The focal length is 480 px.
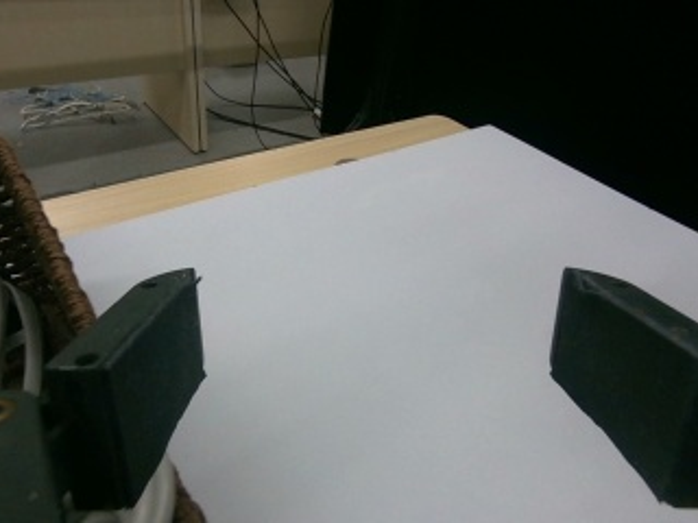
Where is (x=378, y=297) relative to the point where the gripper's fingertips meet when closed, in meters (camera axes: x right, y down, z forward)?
(0.017, 0.023, 0.291)

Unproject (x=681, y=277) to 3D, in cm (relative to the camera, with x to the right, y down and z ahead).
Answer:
(33.7, 1.7, 48.2)

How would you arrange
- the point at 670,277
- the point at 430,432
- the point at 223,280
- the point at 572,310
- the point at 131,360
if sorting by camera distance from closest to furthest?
the point at 131,360 → the point at 572,310 → the point at 430,432 → the point at 223,280 → the point at 670,277

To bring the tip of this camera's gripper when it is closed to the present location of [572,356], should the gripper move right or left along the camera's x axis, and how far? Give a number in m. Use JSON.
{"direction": "right", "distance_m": 0.037}

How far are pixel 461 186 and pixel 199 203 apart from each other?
0.304 meters

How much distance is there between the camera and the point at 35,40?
4.449ft

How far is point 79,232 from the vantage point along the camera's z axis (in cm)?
44.7

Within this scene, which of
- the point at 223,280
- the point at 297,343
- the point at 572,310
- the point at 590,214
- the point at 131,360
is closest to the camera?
the point at 131,360

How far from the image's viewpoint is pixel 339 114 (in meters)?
1.657

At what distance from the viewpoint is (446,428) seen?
0.318 m

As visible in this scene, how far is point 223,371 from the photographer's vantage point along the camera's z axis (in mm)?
325

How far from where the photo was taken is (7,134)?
1774 millimetres

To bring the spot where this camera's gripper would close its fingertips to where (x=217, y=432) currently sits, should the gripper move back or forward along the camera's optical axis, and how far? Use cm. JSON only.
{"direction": "forward", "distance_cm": 17.7}

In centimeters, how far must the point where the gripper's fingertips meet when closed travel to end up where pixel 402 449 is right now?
22.0

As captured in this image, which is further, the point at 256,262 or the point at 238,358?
the point at 256,262

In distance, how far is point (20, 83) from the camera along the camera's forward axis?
1.410 metres

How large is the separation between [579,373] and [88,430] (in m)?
0.086

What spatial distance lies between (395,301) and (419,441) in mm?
128

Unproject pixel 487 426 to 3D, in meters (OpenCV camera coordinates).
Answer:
(0.094, 0.112, 0.324)

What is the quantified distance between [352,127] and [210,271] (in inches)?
53.84

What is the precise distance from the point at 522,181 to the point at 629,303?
0.558 m

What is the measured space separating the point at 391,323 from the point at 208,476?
0.583 ft

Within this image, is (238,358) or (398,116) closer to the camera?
(238,358)

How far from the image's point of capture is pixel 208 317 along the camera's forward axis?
14.16 inches

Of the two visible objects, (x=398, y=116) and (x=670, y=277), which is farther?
(x=398, y=116)

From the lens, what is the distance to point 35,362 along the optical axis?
266 millimetres

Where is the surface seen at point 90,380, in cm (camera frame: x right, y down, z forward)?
(-3.5, 1.6, 6.4)
